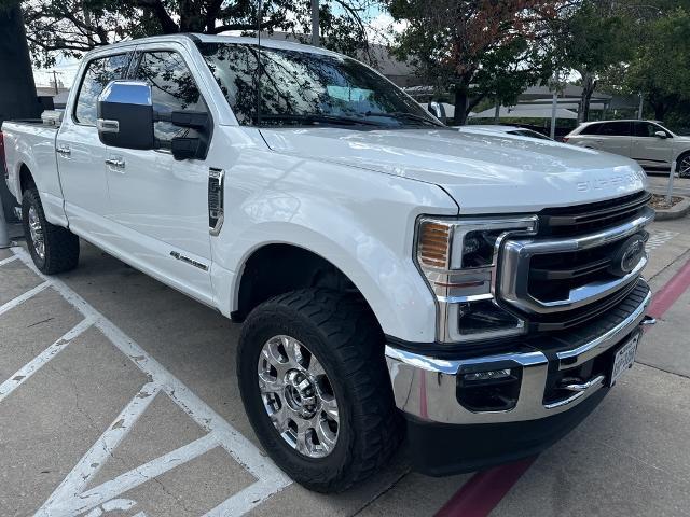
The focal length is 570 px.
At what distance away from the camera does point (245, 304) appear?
288cm

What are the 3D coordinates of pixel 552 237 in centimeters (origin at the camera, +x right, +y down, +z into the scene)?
(74, -8, 203)

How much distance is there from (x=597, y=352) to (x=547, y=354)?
33 centimetres

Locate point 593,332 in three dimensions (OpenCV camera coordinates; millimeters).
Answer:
(984, 292, 2244)

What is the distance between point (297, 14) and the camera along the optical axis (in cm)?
1034

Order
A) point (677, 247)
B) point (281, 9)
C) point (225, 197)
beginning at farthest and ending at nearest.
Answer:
point (281, 9) → point (677, 247) → point (225, 197)

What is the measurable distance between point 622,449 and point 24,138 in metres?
5.59

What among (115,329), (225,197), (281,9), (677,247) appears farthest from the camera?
(281,9)

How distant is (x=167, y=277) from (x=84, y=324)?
4.93 feet

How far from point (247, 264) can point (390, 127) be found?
121cm

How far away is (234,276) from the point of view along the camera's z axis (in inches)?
108

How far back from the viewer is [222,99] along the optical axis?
294 centimetres

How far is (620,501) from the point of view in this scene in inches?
99.0

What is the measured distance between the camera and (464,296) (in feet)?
6.32

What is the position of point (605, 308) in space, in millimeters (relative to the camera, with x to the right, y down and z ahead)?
(1102, 212, 2398)

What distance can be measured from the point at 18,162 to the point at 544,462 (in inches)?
216

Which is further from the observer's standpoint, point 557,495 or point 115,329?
point 115,329

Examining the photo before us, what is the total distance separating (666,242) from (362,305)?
660cm

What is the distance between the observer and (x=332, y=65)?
3.70 meters

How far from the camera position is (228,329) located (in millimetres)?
4387

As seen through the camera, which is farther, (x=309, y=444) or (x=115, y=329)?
(x=115, y=329)

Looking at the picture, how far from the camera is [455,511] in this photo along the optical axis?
2.46 meters

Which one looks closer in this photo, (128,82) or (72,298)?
(128,82)
